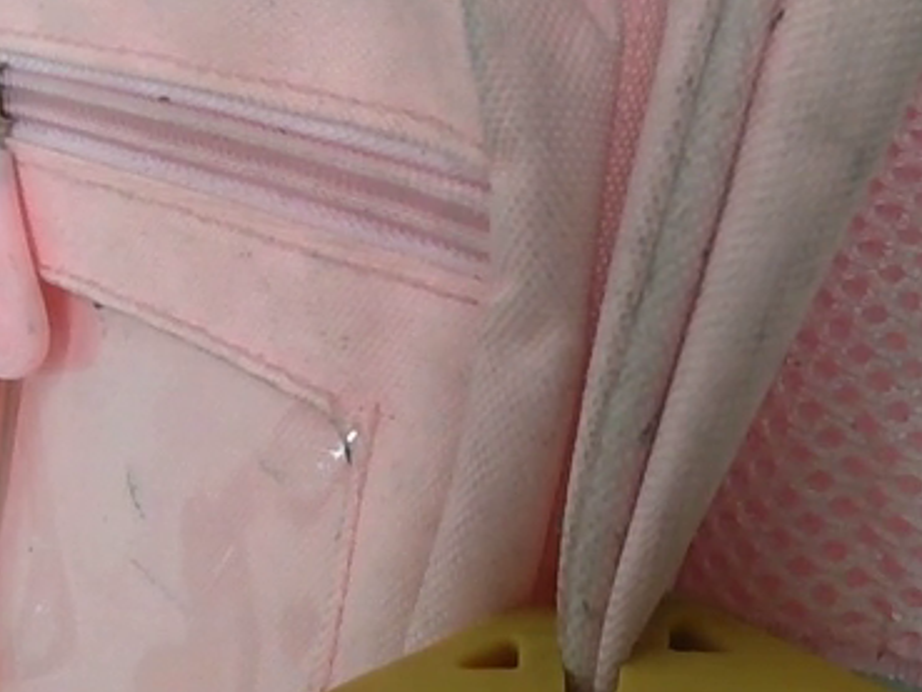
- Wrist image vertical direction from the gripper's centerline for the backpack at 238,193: Up.
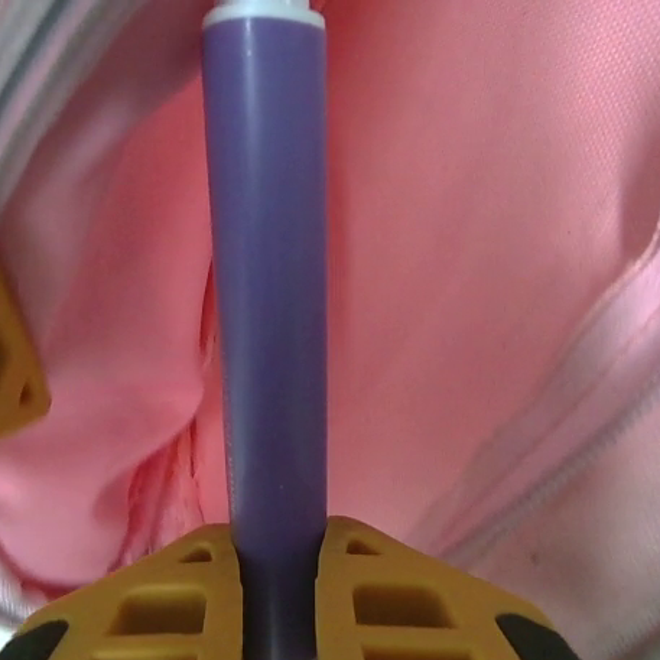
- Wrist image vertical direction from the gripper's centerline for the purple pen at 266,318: Up.
